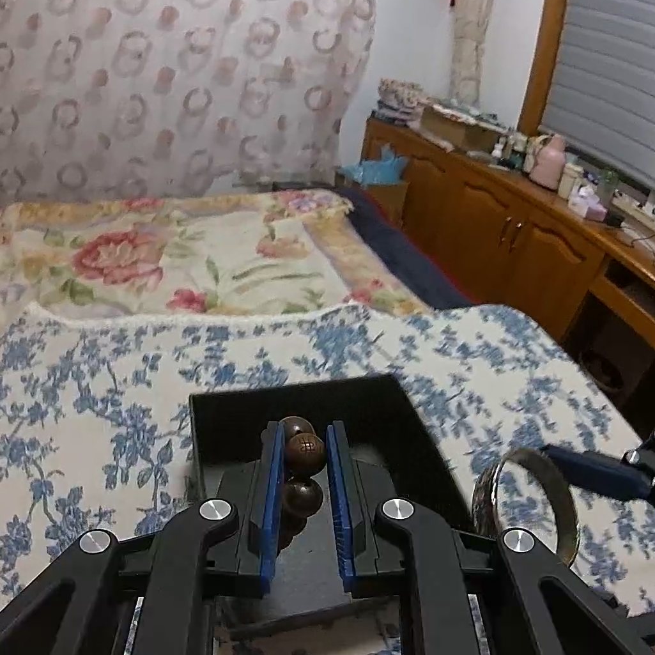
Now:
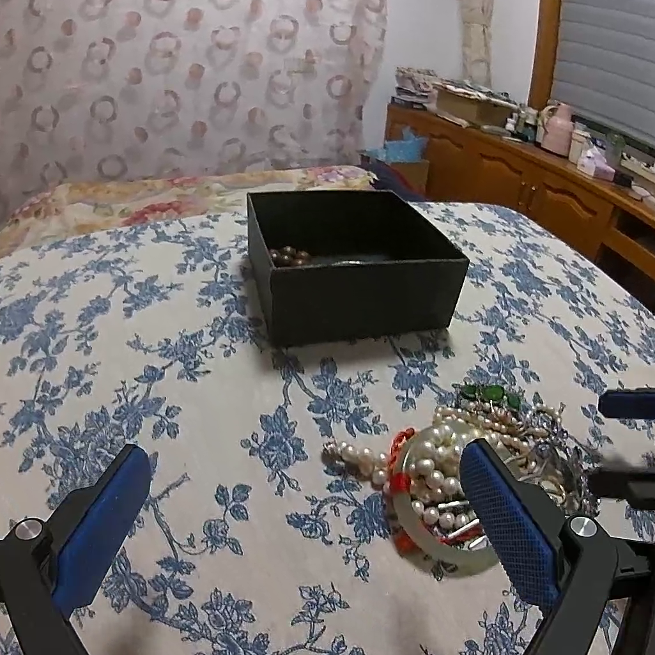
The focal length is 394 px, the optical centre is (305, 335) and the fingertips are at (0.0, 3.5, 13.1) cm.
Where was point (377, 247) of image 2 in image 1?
[362, 433]
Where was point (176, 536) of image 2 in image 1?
out of view
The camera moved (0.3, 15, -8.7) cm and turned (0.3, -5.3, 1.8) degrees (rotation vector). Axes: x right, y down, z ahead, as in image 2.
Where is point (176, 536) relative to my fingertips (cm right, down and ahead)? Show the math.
In image 1: out of view, so can't triangulate
Depth by eye ≈ 14.7 cm
Right of the camera ≈ -5.6 cm
Down from the camera ≈ 8.6 cm
Offset = (right, down, depth) − fingertips = (-5.6, 8.6, 14.7) − (0.0, 3.5, 13.1) = (-5.6, 5.1, 1.6) cm
Between the fingers? no
